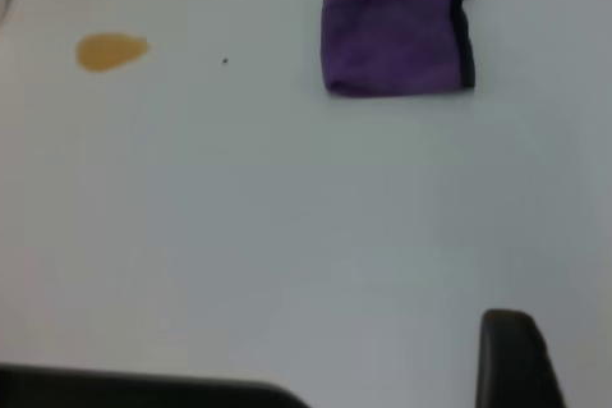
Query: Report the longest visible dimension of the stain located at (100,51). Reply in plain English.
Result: The longest visible dimension of the stain located at (100,51) is 5.5 centimeters.
